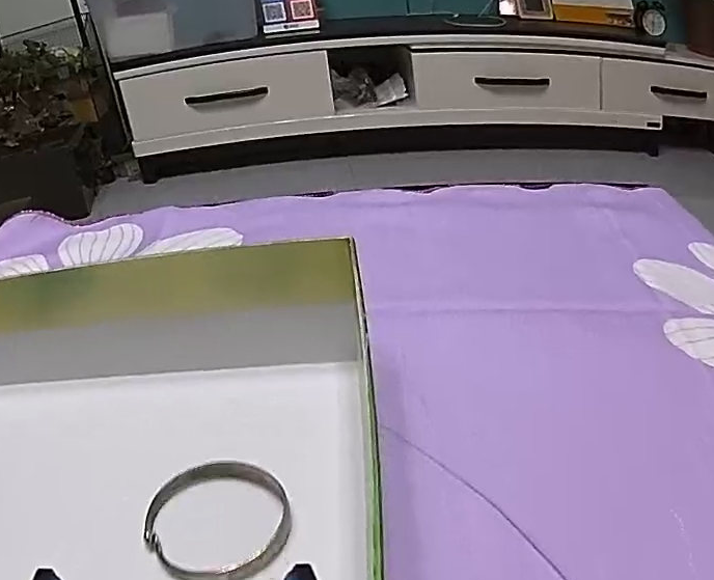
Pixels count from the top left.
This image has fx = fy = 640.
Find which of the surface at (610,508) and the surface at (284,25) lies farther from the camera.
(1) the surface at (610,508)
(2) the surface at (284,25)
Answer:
(2) the surface at (284,25)
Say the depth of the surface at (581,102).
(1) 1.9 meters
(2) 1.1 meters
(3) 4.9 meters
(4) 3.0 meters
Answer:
(1) 1.9 meters
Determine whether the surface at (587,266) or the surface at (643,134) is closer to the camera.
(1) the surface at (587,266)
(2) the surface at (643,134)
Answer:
(1) the surface at (587,266)
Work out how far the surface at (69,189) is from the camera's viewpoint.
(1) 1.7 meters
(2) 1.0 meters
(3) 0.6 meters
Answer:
(1) 1.7 meters
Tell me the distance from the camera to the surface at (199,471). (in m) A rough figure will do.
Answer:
0.3 meters
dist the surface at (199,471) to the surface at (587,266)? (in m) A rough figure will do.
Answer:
0.3 meters
